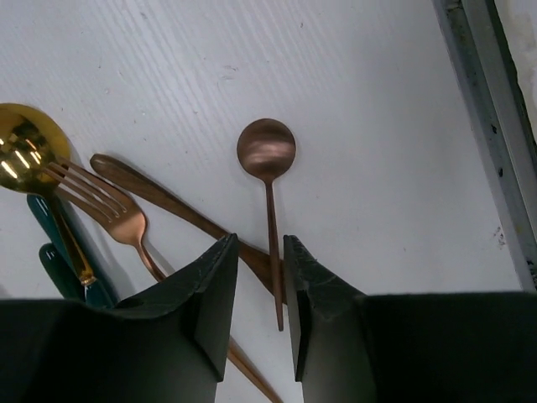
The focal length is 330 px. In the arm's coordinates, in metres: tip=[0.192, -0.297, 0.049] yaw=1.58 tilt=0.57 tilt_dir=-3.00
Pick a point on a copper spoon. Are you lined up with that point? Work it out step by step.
Copper spoon: at (267, 149)
Spot straight below the gripper: (265, 217)
Error right in the image: about 0.002 m
Error up in the image: about 0.037 m
Image right, in the arm's axes = (cos(yaw), sin(yaw)) = (cos(1.58), sin(1.58)) = (-0.009, 1.000)
Image up, in the arm's axes = (-sin(yaw), cos(yaw)) = (-1.000, -0.009)
Move = error right * image right + error up * image up = 0.002 * (-0.009, 1.000) + 0.037 * (-1.000, -0.009) = (-0.037, 0.002) m
Goal = tip + move = (0.192, -0.297) + (-0.037, 0.002) = (0.155, -0.295) m
Distance to move = sqrt((-0.037)^2 + 0.002^2) = 0.037 m
Lined up (within 0.02 m)? 0.037 >= 0.02, so no
